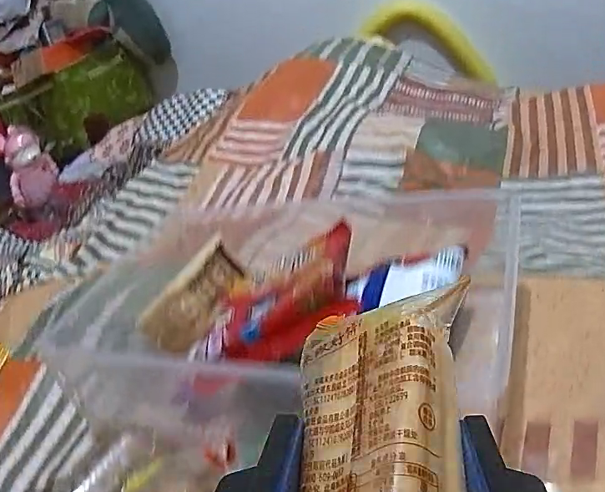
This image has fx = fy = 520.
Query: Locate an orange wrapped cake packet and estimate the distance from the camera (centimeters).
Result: (381, 447), 9 centimetres
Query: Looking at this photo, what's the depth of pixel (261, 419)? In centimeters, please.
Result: roughly 23 centimetres
